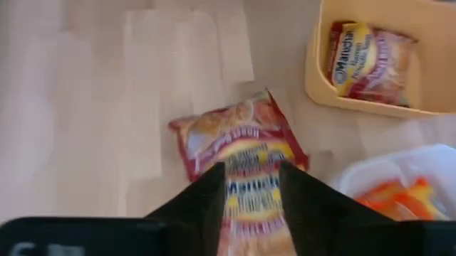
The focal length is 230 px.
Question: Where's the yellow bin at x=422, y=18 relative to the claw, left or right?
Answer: Right.

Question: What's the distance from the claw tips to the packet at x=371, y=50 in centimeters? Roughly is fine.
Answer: 32 cm.

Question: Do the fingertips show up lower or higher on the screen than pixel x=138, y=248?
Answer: Higher.

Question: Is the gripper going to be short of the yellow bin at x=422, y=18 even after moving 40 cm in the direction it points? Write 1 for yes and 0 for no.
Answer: 0

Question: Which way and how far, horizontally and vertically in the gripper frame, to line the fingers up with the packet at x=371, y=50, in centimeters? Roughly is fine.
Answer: 19 cm right and 5 cm up.

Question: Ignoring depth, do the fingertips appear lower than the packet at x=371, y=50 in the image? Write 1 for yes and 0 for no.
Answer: 1.

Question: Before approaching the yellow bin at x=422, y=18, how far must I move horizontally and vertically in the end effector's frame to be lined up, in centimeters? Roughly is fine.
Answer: 24 cm right and 9 cm up.

